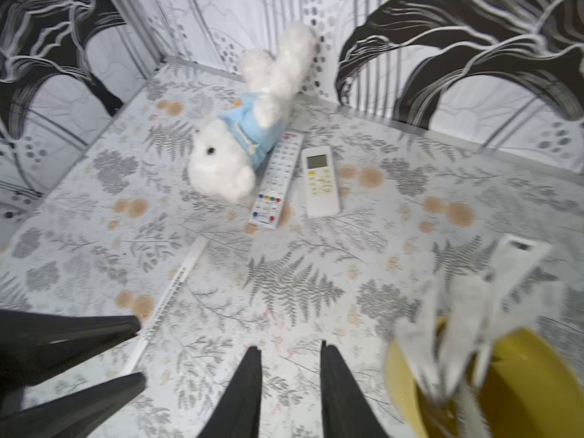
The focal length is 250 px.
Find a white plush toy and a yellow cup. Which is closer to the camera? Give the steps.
White plush toy: pixel (237, 137), depth: about 39.0 cm
Yellow cup: pixel (534, 403), depth: about 20.8 cm
Compare the depths: 20.8 < 39.0
Answer: yellow cup
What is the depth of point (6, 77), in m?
0.466
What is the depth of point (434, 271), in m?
0.358
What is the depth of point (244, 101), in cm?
40.2
